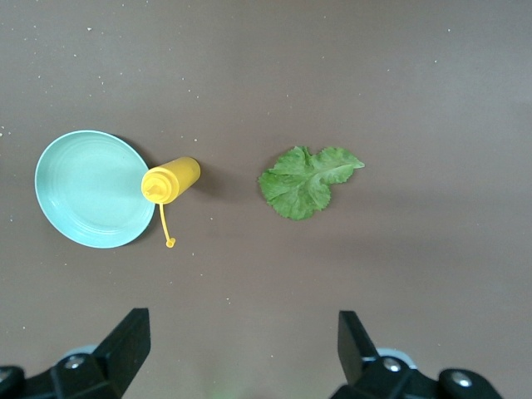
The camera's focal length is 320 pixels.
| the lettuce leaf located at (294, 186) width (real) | 0.141 m |
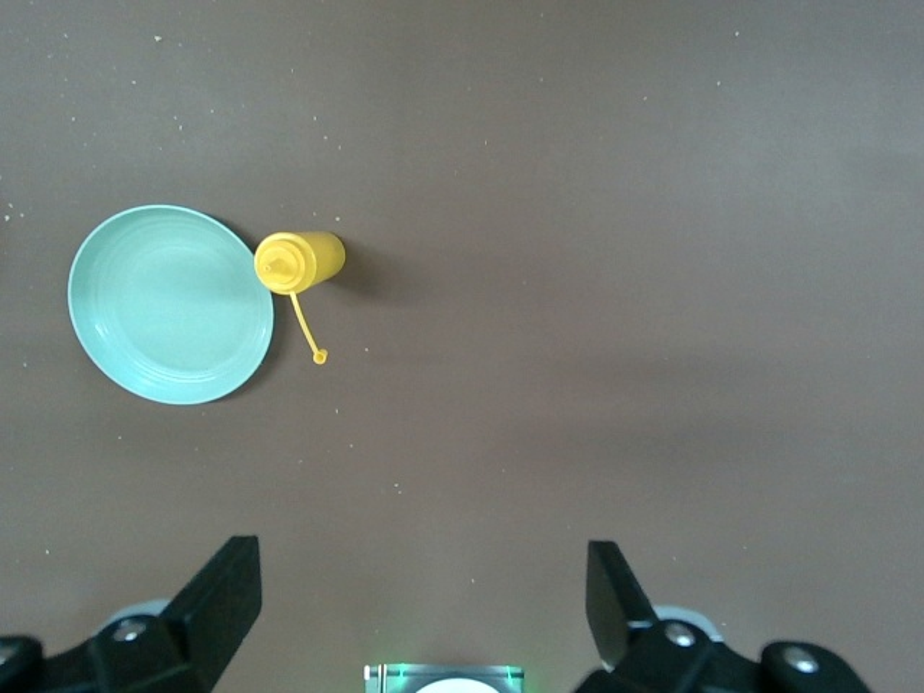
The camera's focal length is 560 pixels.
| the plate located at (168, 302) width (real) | 0.194 m |
